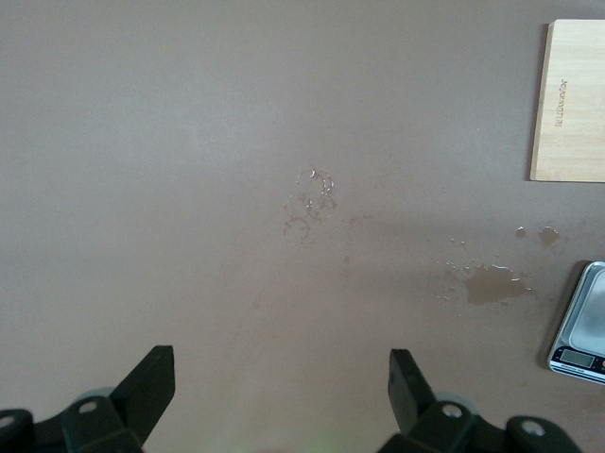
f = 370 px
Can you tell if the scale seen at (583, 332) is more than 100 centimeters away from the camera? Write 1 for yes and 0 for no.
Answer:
0
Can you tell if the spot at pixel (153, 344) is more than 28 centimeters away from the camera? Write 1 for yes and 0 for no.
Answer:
1
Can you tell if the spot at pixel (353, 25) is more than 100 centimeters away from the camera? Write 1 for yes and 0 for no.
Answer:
0
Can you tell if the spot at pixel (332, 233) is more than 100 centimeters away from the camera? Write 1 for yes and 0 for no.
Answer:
0
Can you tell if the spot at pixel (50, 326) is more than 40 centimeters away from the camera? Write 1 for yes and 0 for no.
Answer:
1
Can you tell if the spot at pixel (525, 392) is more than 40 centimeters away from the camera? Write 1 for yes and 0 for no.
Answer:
1
